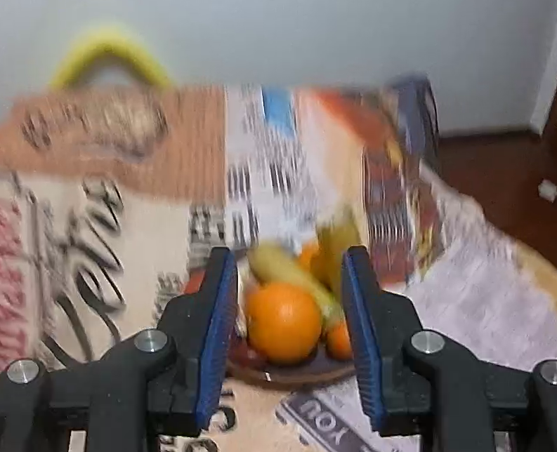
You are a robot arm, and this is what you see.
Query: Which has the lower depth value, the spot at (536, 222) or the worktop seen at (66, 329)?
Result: worktop seen at (66, 329)
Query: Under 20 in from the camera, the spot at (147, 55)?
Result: no
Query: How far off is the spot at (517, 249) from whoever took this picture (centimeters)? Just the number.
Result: 50
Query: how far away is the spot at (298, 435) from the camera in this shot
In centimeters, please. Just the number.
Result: 31
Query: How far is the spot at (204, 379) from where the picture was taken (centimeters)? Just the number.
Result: 8
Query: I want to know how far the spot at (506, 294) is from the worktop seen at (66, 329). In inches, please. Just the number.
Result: 18
